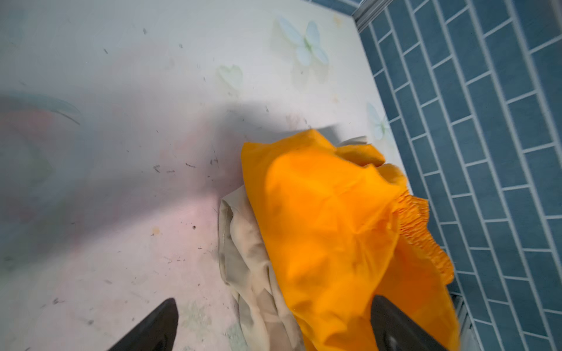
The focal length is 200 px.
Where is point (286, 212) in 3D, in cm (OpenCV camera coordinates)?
(1.1, 1.8, 16.9)

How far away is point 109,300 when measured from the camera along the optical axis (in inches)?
6.03

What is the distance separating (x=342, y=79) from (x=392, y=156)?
0.215 meters

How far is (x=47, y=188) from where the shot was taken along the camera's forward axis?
145 millimetres

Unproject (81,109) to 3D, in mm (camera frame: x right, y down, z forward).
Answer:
(-160, -64, 164)

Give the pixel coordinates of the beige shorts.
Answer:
(243, 261)

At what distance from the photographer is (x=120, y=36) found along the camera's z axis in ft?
0.621

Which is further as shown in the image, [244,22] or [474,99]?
[474,99]

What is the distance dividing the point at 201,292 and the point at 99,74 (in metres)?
0.207

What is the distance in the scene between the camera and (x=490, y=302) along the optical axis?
48.9 centimetres

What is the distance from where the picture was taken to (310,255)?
17.1 cm

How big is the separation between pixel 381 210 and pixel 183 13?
12.31 inches

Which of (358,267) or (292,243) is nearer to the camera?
(292,243)

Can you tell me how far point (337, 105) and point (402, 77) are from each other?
0.822ft

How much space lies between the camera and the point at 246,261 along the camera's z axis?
190mm

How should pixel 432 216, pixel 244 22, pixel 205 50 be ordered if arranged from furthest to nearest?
pixel 432 216 > pixel 244 22 > pixel 205 50

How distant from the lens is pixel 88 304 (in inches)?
5.75

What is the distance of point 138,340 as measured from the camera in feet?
0.223
